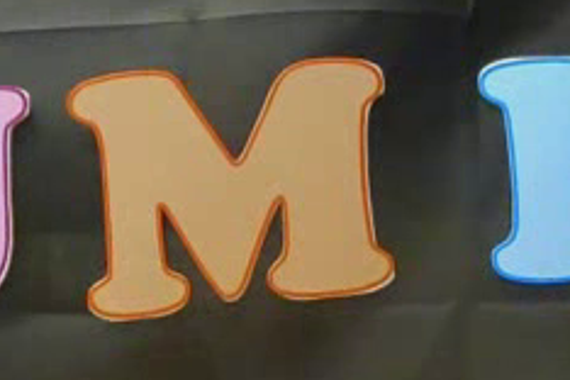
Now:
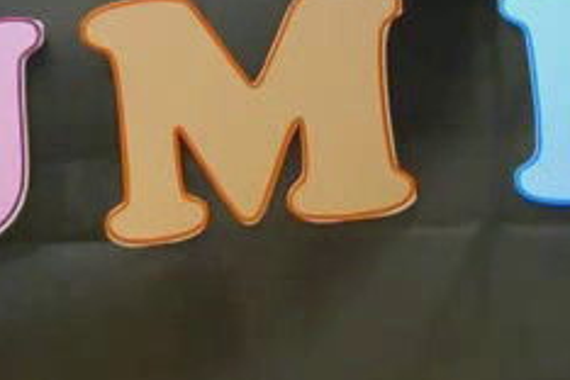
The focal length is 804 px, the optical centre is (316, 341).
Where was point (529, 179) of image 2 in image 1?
[505, 258]
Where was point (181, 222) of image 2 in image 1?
[163, 298]
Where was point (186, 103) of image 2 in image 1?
[169, 179]
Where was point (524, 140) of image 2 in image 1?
[502, 219]
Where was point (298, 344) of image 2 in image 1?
out of view
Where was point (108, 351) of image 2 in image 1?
out of view
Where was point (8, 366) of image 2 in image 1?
out of view
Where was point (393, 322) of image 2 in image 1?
out of view
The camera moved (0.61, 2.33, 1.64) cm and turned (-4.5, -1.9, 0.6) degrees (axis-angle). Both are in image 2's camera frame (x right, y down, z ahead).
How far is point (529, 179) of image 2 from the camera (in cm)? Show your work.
Same point in image 1: (505, 258)
Lens distortion: too large to triangulate
Depth: about 88.1 cm
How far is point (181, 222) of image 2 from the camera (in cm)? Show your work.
Same point in image 1: (163, 298)
Lens distortion: too large to triangulate
Depth: about 90.0 cm
